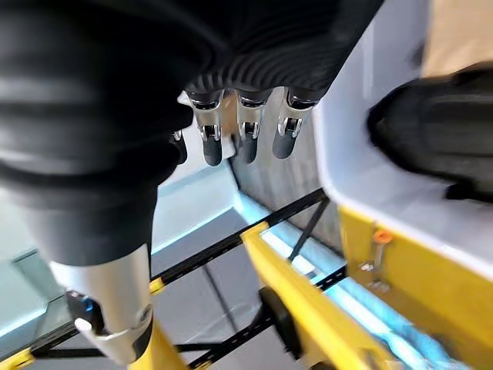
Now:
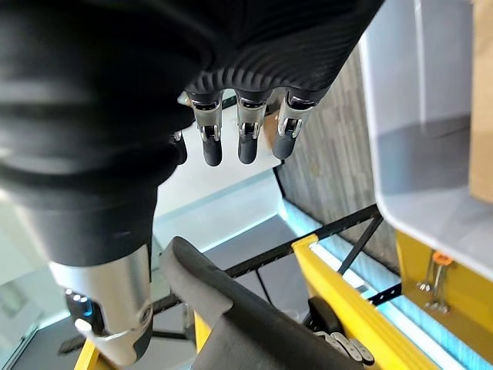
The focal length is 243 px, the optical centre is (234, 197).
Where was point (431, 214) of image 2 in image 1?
[373, 192]
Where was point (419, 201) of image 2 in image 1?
[361, 180]
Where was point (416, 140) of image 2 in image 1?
[357, 114]
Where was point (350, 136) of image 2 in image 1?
hidden
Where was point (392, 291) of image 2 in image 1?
[338, 274]
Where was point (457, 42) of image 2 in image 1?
[397, 2]
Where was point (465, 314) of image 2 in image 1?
[404, 290]
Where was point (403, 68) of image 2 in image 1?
hidden
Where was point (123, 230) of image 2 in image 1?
on the gripper
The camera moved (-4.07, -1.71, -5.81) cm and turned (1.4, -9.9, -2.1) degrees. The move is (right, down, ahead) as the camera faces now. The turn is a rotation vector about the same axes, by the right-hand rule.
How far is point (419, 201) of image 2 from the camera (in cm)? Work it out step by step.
Match in image 1: (361, 180)
Lens distortion: small
Corrected for the turn = (361, 180) rotated by (-1.4, 9.9, 2.1) degrees = (421, 190)
Parallax in y = 190 − 201 = -11 px
Pixels from centre = 190 − 197 = -7 px
Depth = (focal length × move down − pixels from centre × move ahead) / parallax = (243 × (-1.71) − (-7) × (-5.81)) / (-11) = (-415.53 − 40.67) / (-11) = -456.2 / (-11) = 41.5 cm
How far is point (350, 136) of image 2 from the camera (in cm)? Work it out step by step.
Match in image 1: hidden, so can't triangulate
Estimated depth ≈ 132.1 cm
